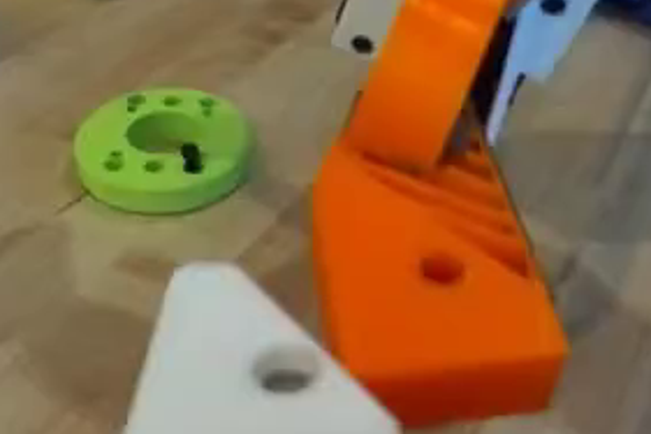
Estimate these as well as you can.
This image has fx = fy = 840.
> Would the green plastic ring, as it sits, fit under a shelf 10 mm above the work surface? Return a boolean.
false
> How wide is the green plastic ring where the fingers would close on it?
about 86 mm
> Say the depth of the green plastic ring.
about 453 mm
